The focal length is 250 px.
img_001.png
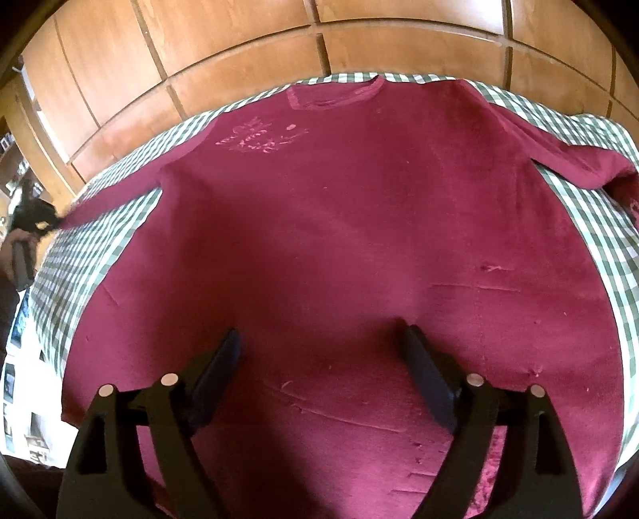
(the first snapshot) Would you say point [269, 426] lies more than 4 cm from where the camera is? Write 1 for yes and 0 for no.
1
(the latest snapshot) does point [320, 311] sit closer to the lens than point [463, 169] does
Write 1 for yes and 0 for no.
1
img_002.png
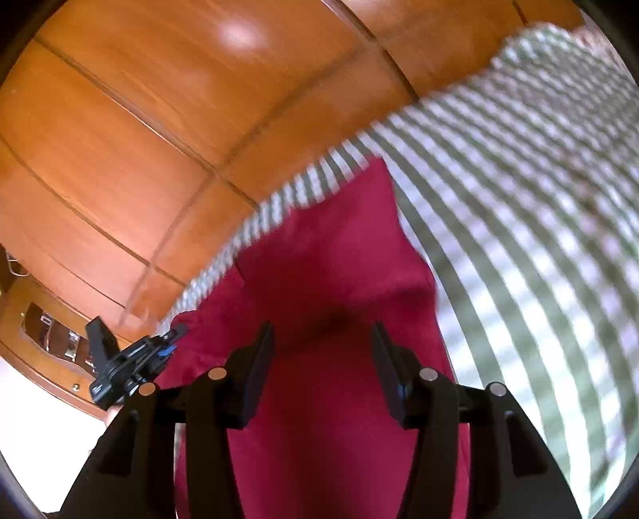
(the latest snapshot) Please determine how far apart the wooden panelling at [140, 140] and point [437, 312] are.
60.2 cm
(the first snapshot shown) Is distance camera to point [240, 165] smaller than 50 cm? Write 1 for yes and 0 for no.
1
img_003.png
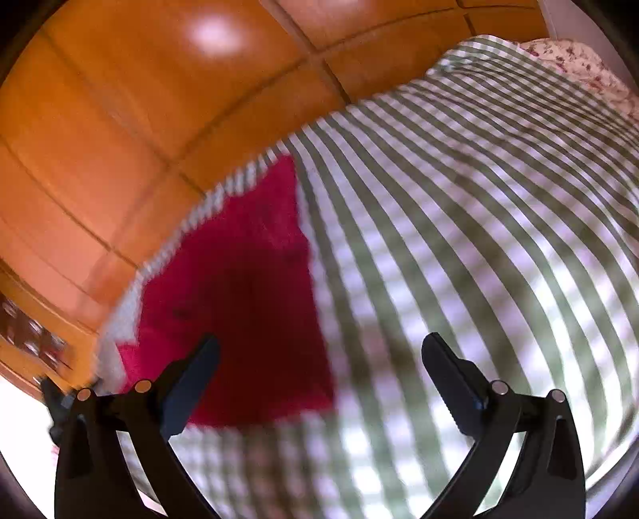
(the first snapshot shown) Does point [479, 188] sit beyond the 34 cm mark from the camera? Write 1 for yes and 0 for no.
0
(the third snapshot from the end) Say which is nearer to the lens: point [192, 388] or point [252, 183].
Point [192, 388]
